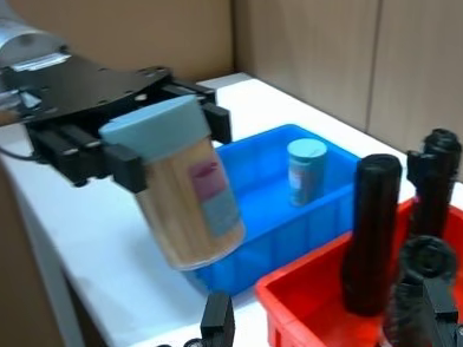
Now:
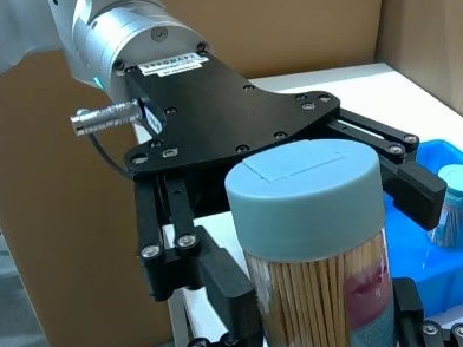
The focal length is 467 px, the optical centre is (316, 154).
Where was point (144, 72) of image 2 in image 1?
[17, 69]
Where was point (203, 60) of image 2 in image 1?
[66, 57]
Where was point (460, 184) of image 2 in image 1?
[304, 152]
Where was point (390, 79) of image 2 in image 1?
[249, 85]
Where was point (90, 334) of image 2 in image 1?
out of view
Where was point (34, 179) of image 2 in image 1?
out of view
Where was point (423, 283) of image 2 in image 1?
[281, 228]
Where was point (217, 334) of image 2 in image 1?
[114, 309]
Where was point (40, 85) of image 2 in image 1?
out of view
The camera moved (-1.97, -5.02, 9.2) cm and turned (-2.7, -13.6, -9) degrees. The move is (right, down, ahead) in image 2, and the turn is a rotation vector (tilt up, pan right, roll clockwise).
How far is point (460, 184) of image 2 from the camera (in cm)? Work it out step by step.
In image 1: (304, 152)
Lens distortion: small
With the camera's turn undone = (304, 152) rotated by (2.7, 13.6, 9) degrees = (418, 137)
Shift in y = 137 - 184 = -47 px
Pixels from centre = 137 - 154 = -17 px
Depth = (focal length · move down - pixels from centre · move ahead) / shift = (467 · (-5.02) - (-17) · 9.2) / (-47) = (-2344.34 - (-156.4)) / (-47) = -2187.94 / (-47) = 46.6 cm
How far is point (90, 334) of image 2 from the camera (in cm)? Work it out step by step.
In image 1: out of view, so can't triangulate
Depth by eye ≈ 96.4 cm
